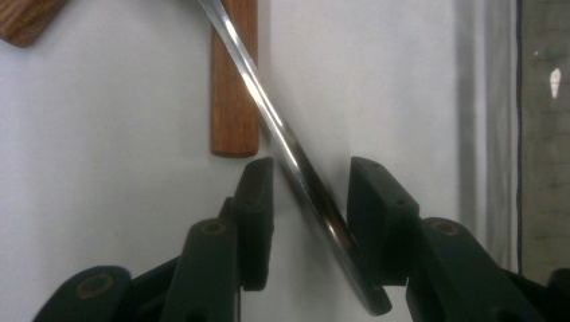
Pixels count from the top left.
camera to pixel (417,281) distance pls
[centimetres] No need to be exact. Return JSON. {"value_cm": 7}
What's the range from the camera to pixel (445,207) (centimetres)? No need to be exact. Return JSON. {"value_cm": 12}
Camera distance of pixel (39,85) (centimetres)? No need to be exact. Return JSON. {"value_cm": 10}
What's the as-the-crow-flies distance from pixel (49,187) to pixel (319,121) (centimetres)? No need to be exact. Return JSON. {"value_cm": 10}
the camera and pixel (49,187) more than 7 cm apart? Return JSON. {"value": true}
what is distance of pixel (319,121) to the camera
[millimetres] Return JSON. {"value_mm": 110}
